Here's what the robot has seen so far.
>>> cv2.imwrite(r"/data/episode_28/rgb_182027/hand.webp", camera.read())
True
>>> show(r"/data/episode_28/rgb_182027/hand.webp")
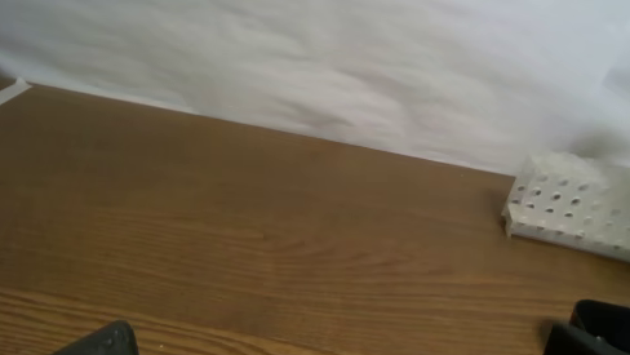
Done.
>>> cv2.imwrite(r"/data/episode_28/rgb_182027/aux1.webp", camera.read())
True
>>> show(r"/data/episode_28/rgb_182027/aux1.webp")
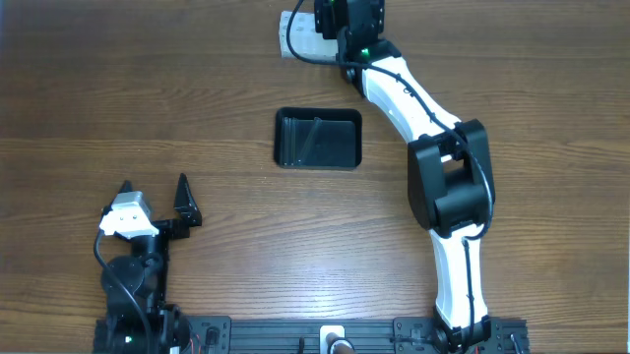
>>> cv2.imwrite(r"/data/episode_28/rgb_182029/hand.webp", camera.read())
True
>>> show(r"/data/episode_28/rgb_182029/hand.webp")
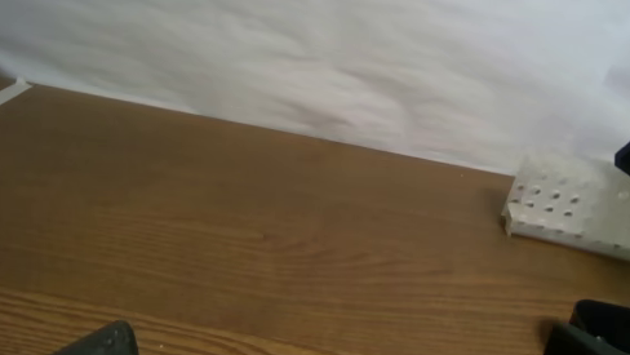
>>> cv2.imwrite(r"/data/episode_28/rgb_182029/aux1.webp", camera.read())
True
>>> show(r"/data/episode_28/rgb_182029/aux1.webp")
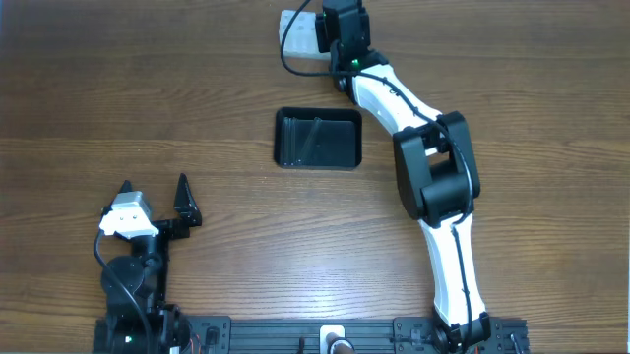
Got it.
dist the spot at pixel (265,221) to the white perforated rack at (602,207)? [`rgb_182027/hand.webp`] 0.363 m
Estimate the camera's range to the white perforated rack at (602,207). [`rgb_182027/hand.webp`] 0.434 m
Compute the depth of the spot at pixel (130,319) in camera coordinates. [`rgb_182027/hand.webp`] 0.309 m
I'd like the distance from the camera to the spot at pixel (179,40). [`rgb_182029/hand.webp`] 0.605 m
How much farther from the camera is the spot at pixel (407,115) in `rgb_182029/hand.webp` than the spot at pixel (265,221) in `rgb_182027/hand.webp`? 0.174 m
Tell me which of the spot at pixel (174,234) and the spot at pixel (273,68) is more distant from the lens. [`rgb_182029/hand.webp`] the spot at pixel (273,68)
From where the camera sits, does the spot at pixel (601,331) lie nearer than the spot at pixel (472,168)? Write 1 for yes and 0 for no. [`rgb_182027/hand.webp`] 1
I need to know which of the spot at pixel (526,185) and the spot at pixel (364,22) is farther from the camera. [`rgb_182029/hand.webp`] the spot at pixel (364,22)
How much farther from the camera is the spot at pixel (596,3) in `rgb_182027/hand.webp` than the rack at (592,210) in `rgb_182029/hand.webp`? 0.074 m
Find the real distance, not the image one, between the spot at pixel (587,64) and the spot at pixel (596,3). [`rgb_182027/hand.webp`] 0.075 m
